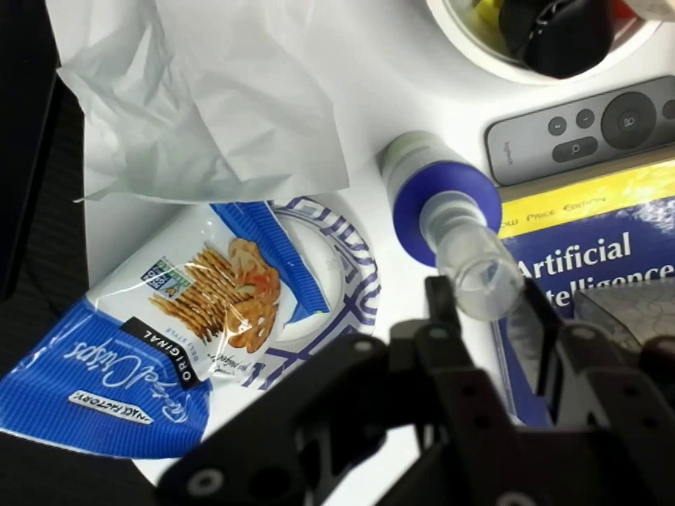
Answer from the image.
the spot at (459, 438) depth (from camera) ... 0.083 m
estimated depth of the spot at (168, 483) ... 0.083 m
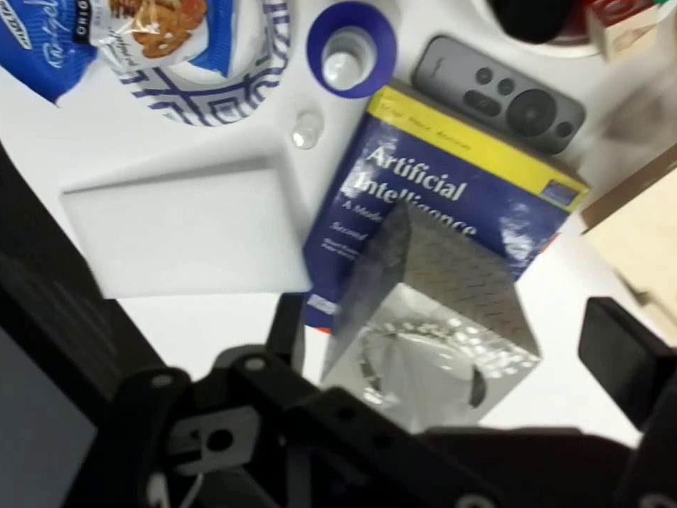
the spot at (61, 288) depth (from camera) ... 1.618 m
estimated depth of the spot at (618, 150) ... 0.432 m
